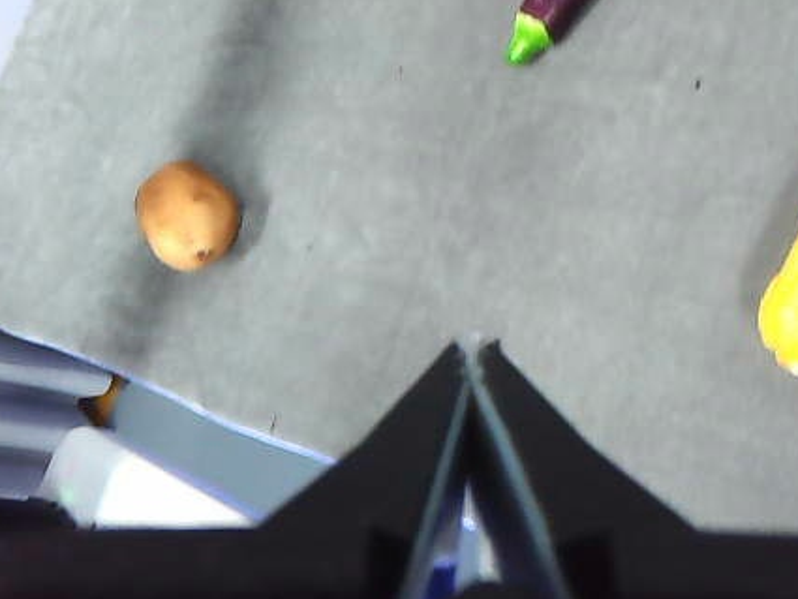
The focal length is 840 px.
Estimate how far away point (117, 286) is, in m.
0.670
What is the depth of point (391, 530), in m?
0.075
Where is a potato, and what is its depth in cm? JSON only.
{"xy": [186, 215], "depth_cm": 57.4}
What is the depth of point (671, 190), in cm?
44.6
